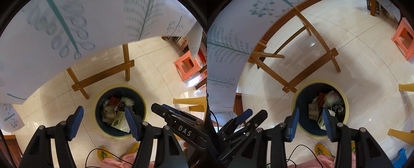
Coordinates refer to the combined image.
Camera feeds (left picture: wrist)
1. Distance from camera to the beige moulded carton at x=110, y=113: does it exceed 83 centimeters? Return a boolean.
False
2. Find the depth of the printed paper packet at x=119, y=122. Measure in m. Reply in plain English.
The range from the camera to the printed paper packet at x=119, y=122 is 0.355 meters.
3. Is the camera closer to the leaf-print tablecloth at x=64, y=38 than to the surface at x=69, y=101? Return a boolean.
True
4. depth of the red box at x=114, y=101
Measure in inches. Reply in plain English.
From the viewpoint of this photo, the red box at x=114, y=101 is 17.4 inches away.
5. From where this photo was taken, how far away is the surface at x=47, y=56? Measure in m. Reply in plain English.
The surface at x=47, y=56 sits 0.058 meters from the camera.
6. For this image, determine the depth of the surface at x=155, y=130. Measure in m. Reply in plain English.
The surface at x=155, y=130 lies at roughly 0.063 meters from the camera.
